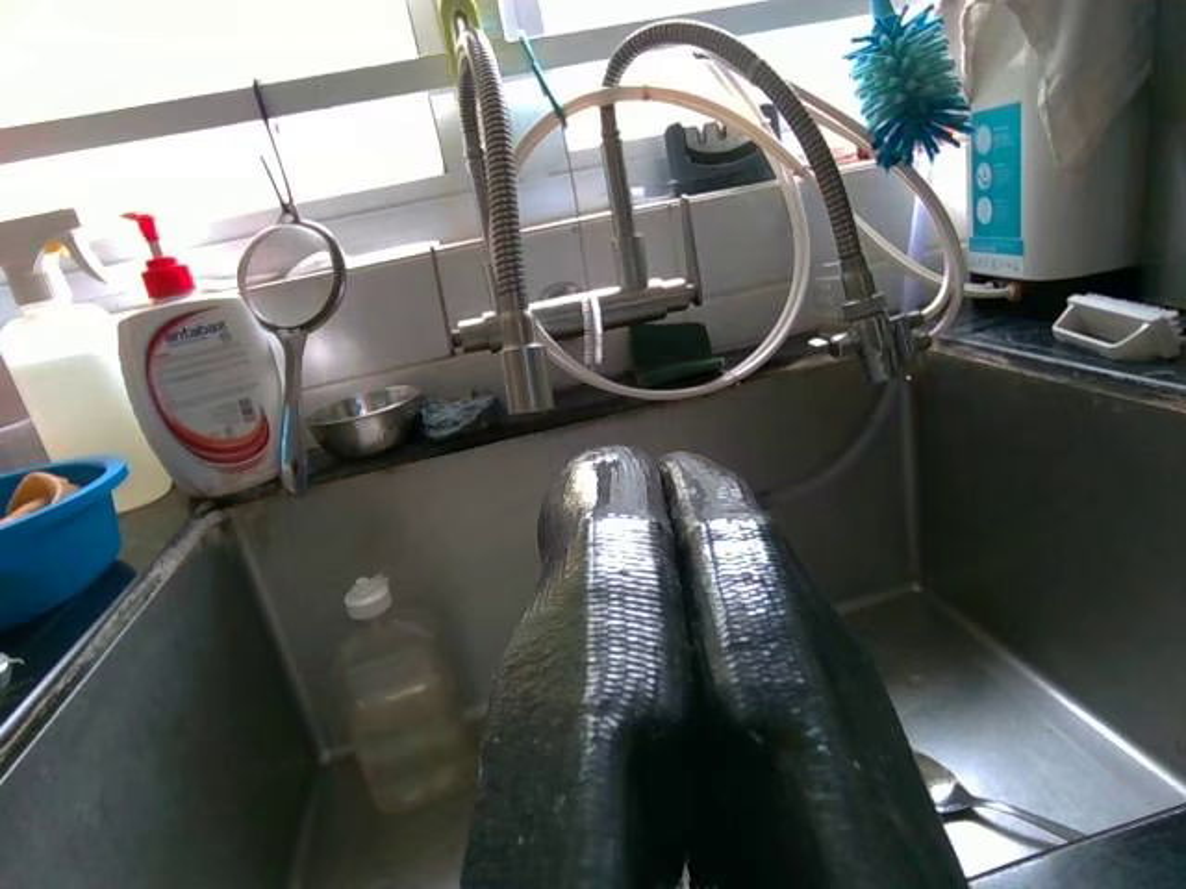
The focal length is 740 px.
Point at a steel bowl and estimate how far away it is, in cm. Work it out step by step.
Location: (364, 425)
Endpoints: (317, 440), (419, 406)
Span in pixels = √((419 - 317)² + (440 - 406)²) = 108 px
True span ≈ 7.5 cm
Distance = focal length × true span / span in pixels = 740 × 7.5 / 108 = 51.4 cm
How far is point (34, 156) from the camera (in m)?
0.502
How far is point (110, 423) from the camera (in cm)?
50.2
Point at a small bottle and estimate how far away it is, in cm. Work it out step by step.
Location: (414, 745)
Endpoints: (345, 706), (451, 674)
Span in pixels = √((451 - 345)² + (706 - 674)²) = 111 px
True span ≈ 7.4 cm
Distance = focal length × true span / span in pixels = 740 × 7.4 / 111 = 49.3 cm
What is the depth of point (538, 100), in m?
0.538
